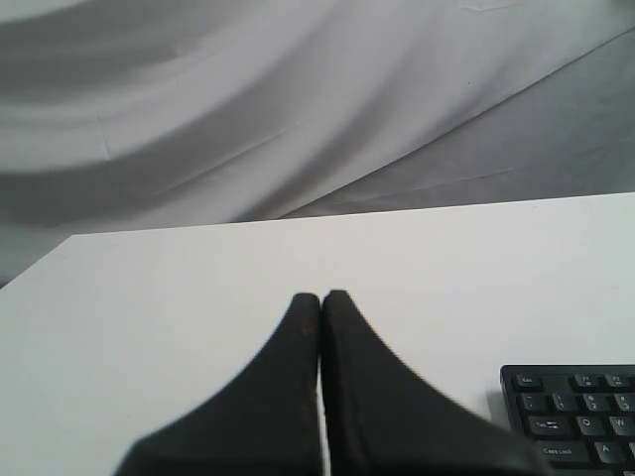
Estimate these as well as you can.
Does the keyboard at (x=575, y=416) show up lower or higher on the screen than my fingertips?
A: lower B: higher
A
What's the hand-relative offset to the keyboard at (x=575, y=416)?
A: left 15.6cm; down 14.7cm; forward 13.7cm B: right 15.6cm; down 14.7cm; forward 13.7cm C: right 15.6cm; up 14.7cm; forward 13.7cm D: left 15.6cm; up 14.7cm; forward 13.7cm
B
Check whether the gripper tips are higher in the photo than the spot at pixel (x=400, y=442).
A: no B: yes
B
